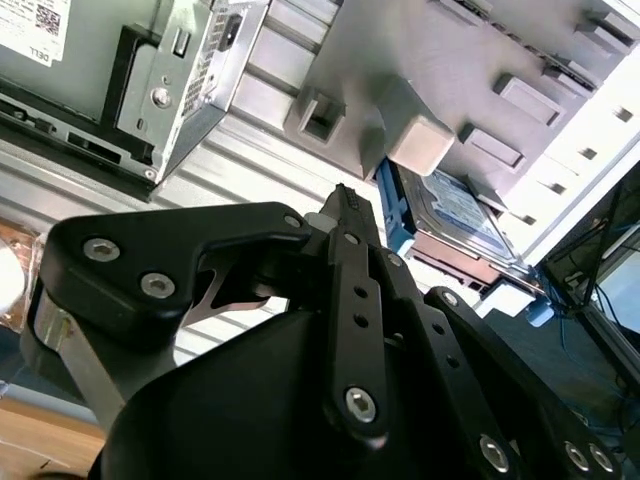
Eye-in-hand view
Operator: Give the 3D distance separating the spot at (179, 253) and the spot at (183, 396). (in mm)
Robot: about 34 mm
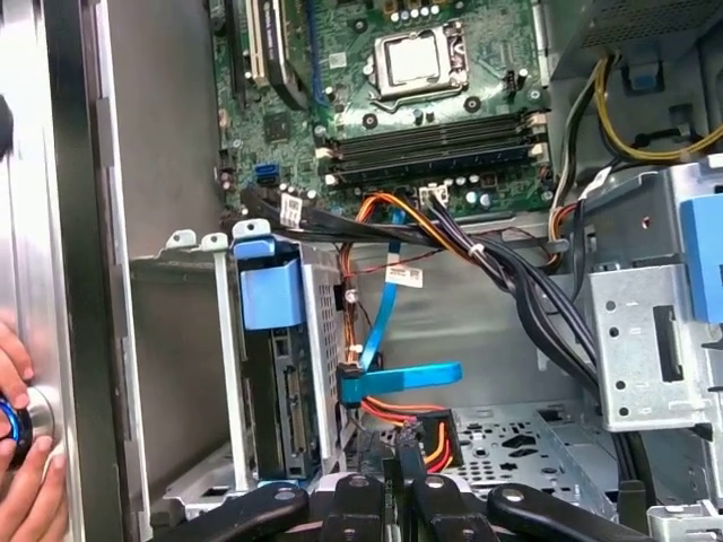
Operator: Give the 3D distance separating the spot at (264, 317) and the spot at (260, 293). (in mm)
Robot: about 11 mm
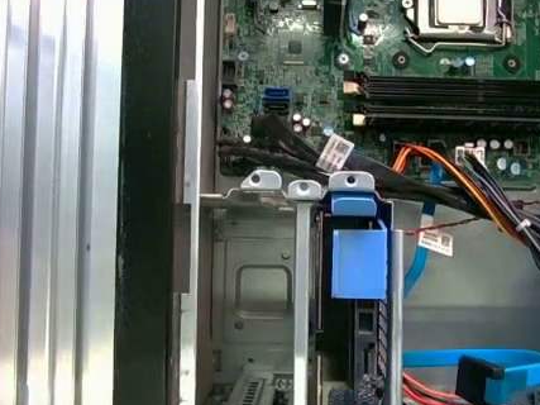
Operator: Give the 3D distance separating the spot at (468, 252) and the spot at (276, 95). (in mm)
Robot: about 170 mm
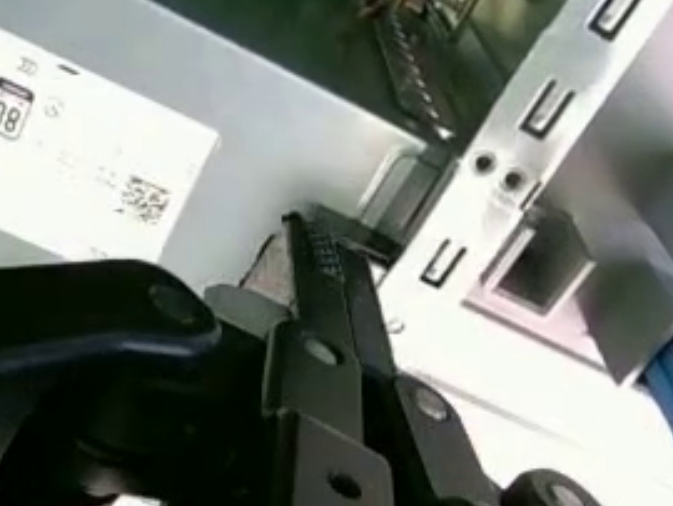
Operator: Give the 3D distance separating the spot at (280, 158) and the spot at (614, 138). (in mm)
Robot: about 200 mm
